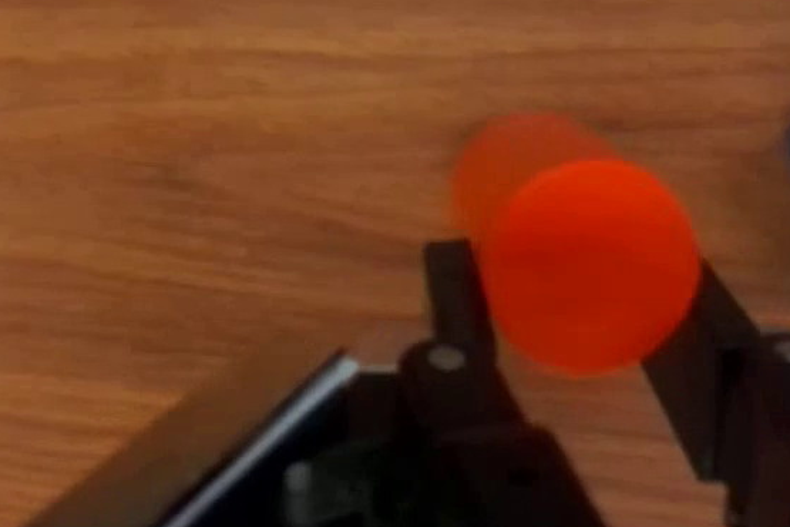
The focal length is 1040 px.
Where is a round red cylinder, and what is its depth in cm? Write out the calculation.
Position in the image: (588, 267)
Edges: (479, 274), (677, 200)
Apparent size = √((677 - 479)² + (274 - 200)²) = 211 px
Actual size ≈ 3.0 cm
Distance from the camera = focal length · actual size / apparent size = 1040 · 3.0 / 211 = 14.8 cm
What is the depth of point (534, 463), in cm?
10.0
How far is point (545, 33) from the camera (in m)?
0.196
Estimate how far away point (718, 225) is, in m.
0.197
